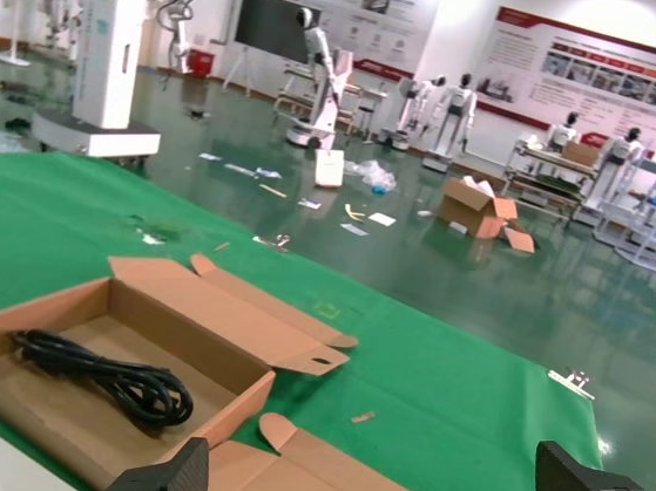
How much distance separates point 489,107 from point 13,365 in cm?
622.4

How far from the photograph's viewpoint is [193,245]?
2.740ft

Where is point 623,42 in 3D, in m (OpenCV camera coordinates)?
(3.394, -2.334, 5.146)

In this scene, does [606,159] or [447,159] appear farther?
[447,159]

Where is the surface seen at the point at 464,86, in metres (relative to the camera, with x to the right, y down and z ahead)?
(1.756, -2.059, 5.890)

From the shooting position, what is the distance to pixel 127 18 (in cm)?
281.5

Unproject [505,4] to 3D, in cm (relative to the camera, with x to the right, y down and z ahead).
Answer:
(216.4, -295.4, 554.9)

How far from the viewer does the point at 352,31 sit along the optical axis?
6.36 meters

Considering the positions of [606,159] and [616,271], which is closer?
[616,271]

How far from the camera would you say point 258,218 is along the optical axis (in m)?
3.32

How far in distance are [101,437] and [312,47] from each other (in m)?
5.32

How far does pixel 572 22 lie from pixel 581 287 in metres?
3.42

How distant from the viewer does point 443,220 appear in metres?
4.58

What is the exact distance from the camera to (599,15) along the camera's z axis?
204.11 inches

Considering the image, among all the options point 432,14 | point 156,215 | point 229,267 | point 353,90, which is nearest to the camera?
point 229,267

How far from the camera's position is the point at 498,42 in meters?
5.67

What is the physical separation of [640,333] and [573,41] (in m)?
3.78

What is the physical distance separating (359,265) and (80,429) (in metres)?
2.67

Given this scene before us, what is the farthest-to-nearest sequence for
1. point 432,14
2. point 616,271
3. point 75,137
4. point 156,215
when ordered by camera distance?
point 432,14 → point 616,271 → point 75,137 → point 156,215

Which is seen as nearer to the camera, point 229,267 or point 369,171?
point 229,267

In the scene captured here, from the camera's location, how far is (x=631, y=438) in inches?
80.48

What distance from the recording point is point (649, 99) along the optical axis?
202.38 inches

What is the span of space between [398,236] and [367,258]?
67.6cm
